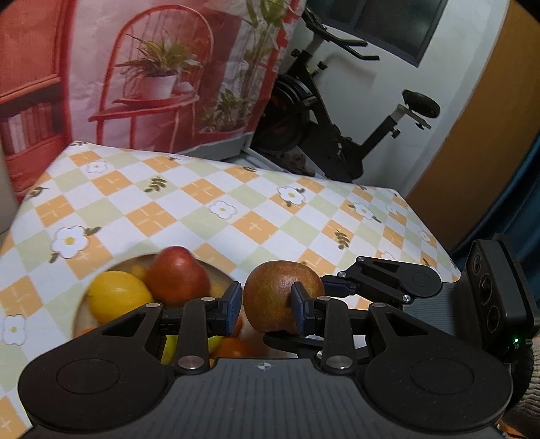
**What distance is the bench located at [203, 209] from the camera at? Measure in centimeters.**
Roughly 37.3 cm.

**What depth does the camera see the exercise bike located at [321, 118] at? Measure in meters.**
The depth is 1.245 m.

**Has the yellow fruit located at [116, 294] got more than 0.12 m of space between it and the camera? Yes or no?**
Yes

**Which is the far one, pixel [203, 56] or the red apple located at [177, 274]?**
Pixel [203, 56] is further away.

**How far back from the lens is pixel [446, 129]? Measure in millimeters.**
Maybe 1105 mm.

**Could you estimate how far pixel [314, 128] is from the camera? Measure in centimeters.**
130.7 cm or so.

